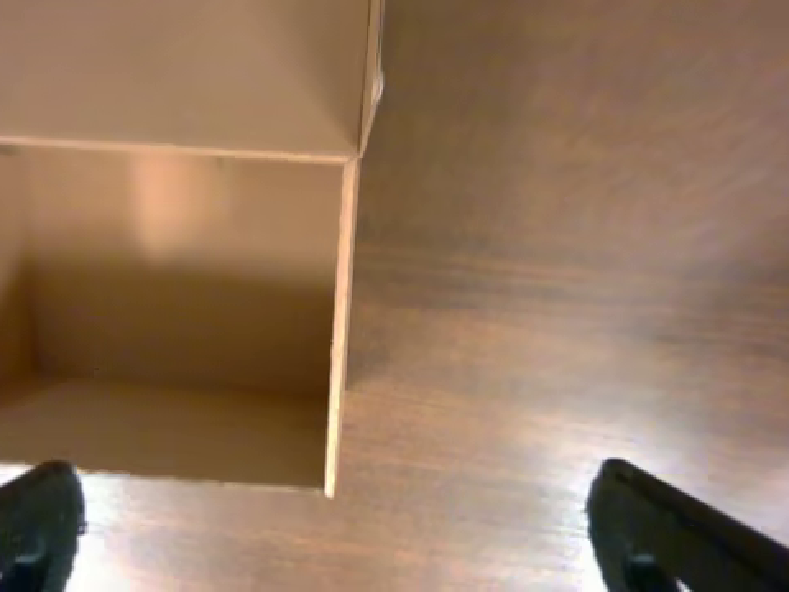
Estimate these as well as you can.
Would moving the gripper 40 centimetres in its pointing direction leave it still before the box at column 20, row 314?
nope

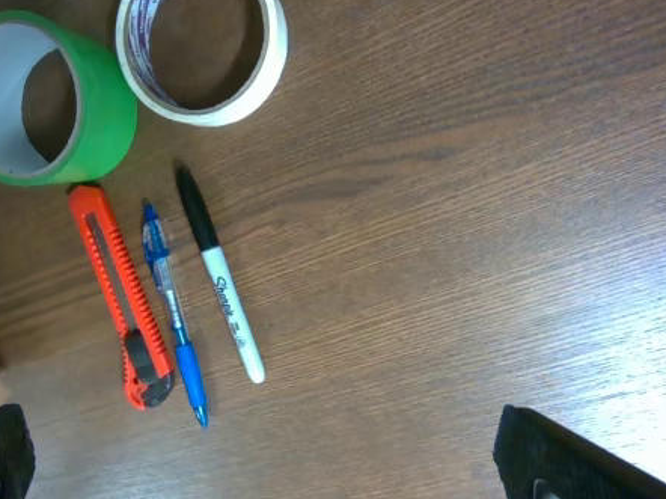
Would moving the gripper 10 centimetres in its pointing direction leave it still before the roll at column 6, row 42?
yep

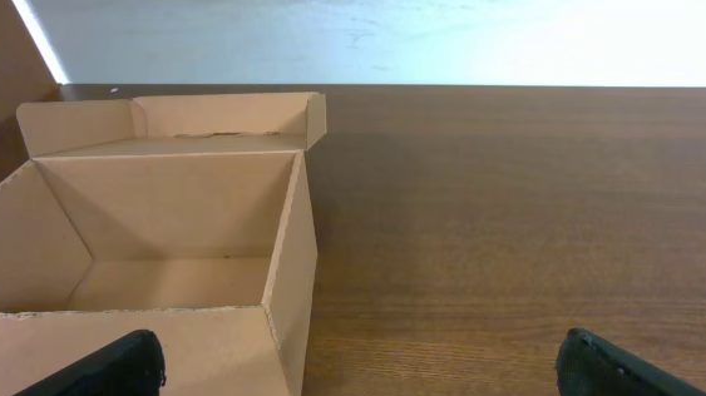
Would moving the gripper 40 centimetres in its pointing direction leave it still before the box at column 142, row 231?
nope

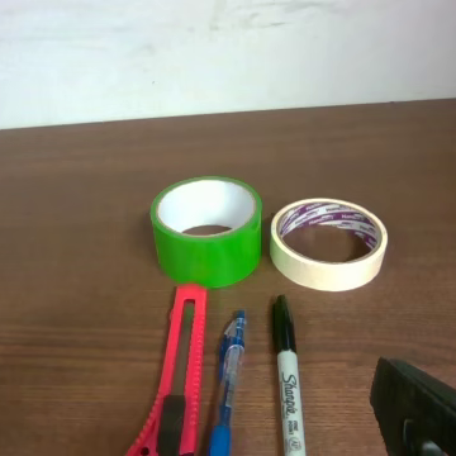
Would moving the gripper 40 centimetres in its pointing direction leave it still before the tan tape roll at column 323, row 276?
nope

